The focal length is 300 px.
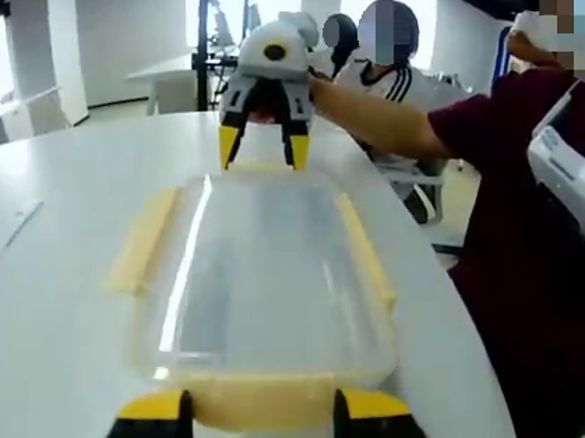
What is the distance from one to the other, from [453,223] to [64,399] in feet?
7.075

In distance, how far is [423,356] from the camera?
0.210m

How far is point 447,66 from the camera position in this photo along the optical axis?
4.193 m

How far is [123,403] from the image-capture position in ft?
0.491

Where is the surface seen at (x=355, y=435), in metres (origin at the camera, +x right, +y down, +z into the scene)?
(0.021, 0.063, 0.068)

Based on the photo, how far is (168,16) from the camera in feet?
10.959

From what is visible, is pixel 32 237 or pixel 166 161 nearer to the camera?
pixel 32 237

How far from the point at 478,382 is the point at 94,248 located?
0.412 metres

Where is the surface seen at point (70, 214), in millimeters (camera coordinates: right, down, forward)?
(-307, -17, 326)

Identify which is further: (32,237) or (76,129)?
(76,129)

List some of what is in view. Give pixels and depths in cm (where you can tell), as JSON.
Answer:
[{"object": "white table", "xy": [16, 341], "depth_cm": 16.1}, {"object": "storage box", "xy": [260, 292]}, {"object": "yellow side latch", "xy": [145, 240], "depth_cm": 17.0}, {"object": "yellow end latch", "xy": [260, 401], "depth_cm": 10.0}]

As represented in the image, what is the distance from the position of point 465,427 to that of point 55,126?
4.192 metres

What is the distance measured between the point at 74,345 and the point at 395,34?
99.3cm

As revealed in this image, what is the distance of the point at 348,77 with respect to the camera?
3.103 ft

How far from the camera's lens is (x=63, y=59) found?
256.2 centimetres

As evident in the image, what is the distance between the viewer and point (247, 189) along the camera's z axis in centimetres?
26.3

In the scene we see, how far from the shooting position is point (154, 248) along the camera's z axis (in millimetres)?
166

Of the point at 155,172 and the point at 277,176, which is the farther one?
the point at 155,172
